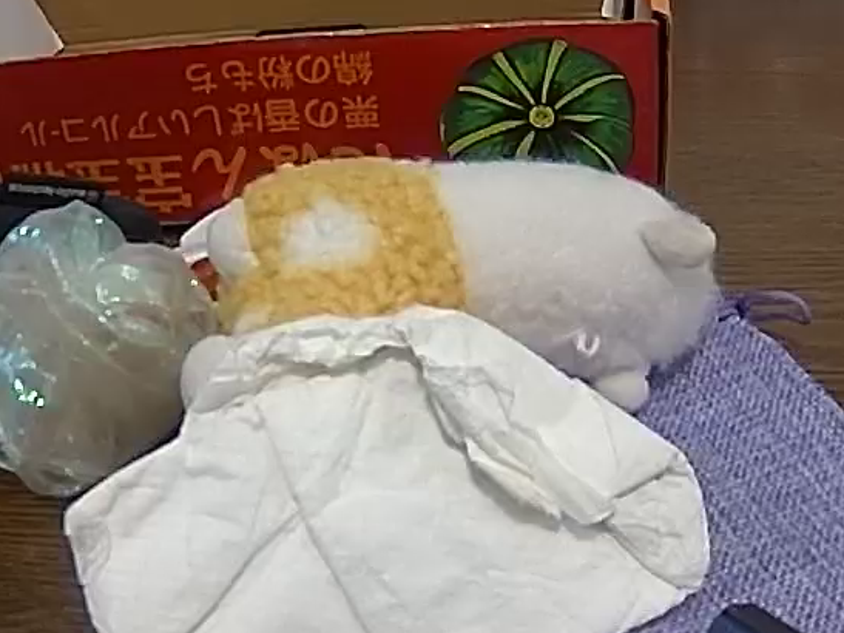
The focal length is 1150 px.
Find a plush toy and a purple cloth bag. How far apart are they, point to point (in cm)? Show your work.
Plush toy: at (455, 255), depth ≈ 25.7 cm
Purple cloth bag: at (810, 510), depth ≈ 23.3 cm
Offset across the image ≈ 9.5 cm
Depth offset = 25.7 - 23.3 = 2.4 cm
Total distance = √(offset across the image² + depth offset²) = √(9.5² + 2.4²) = 9.8 cm
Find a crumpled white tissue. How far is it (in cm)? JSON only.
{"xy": [378, 556], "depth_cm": 20.4}
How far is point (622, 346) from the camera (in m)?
0.26
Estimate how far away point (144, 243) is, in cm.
28.1
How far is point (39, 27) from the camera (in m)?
0.59
